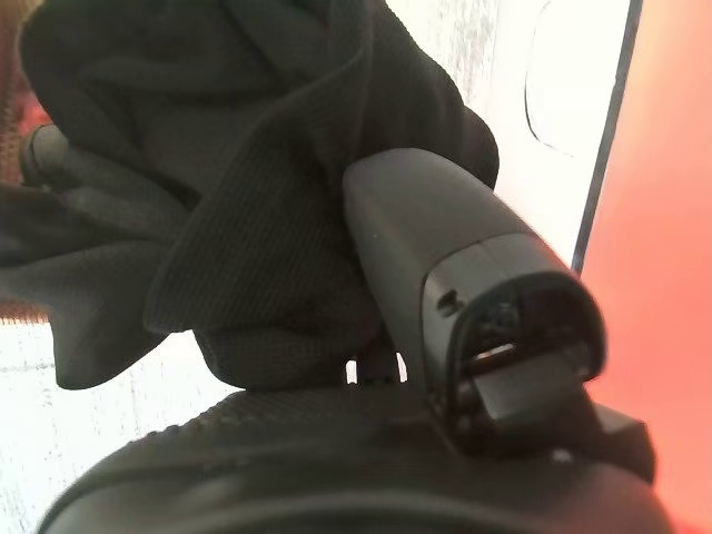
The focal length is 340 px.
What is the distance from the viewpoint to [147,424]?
78.0cm

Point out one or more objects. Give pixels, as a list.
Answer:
- black garment (223,166)

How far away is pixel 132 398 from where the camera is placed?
2.452 ft

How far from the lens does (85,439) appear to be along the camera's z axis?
0.715m
